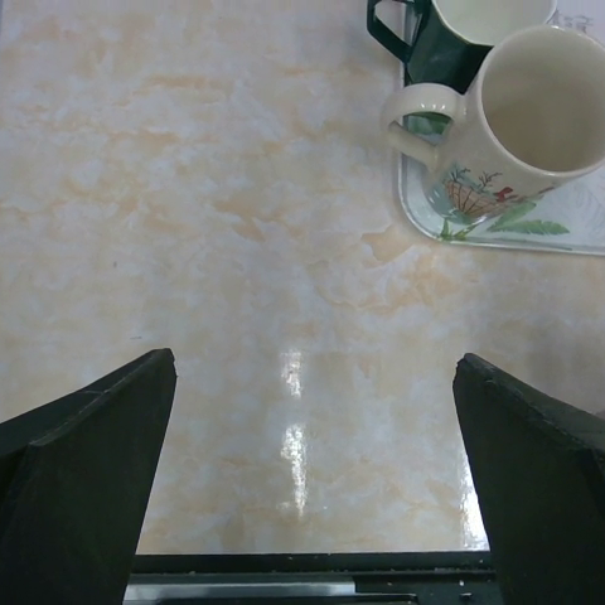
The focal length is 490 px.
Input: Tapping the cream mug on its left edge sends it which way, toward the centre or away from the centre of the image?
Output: Away from the centre.
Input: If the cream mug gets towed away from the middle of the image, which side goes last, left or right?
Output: Left.
